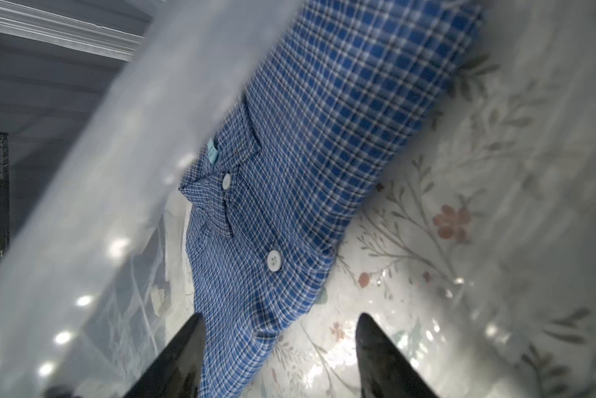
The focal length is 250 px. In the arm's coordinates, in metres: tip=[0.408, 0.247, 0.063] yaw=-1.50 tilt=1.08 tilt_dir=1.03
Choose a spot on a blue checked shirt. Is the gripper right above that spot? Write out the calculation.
Blue checked shirt: pixel (323, 117)
Where the gripper would land: (373, 301)
Error right in the image ~ -0.015 m
Error up in the image ~ 0.085 m
Image right, in the arm's axes = (cos(yaw), sin(yaw)) = (cos(-1.50), sin(-1.50)) = (0.071, -0.997)
Image up, in the arm's axes = (-sin(yaw), cos(yaw)) = (0.997, 0.071)
Move = error right * image right + error up * image up = -0.015 * (0.071, -0.997) + 0.085 * (0.997, 0.071) = (0.084, 0.021) m
Target = tip + move = (0.408, 0.247) + (0.084, 0.021) = (0.492, 0.268) m
Distance to move = sqrt(0.084**2 + 0.021**2) = 0.087 m
Lined up (within 0.02 m)? 0.087 >= 0.02, so no
